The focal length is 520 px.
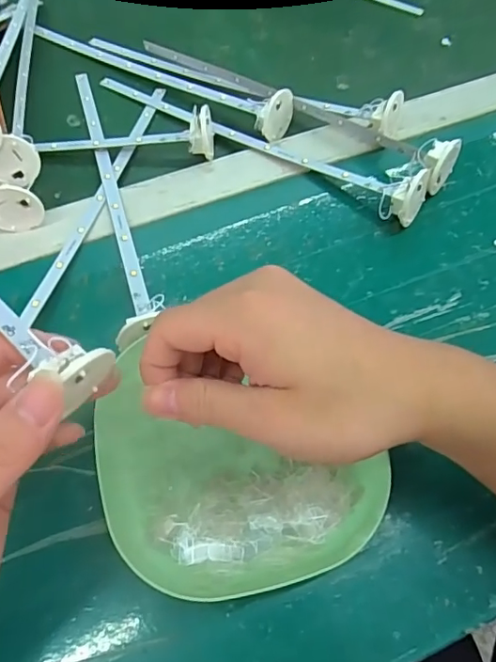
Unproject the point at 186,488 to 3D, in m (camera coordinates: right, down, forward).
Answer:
(-0.033, 0.085, 0.283)

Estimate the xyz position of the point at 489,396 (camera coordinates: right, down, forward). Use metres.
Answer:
(0.093, 0.025, 0.202)

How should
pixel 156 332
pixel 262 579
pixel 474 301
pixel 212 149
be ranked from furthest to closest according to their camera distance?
1. pixel 212 149
2. pixel 474 301
3. pixel 262 579
4. pixel 156 332

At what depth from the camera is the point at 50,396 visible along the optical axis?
172 mm

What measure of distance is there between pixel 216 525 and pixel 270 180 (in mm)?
246

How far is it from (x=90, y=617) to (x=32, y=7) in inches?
19.92

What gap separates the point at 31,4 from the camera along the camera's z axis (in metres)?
0.483

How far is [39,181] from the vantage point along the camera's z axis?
1.304ft

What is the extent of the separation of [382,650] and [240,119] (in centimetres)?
37.0

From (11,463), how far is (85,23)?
48.4cm

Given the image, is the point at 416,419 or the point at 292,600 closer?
the point at 416,419

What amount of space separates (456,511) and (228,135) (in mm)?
312

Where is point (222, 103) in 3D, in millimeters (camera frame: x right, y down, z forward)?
(-21, -185, 426)

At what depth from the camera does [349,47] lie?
19.33 inches

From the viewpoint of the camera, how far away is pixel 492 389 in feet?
0.674

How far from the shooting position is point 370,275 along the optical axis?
0.351m

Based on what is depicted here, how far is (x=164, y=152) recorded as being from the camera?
0.413 meters

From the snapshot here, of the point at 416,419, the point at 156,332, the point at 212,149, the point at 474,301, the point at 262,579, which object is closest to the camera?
the point at 416,419

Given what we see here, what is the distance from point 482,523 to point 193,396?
0.177 metres

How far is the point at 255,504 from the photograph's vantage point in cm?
27.4

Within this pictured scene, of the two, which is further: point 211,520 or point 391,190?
point 391,190

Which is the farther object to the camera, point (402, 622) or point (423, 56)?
point (423, 56)

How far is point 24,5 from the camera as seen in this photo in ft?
1.572
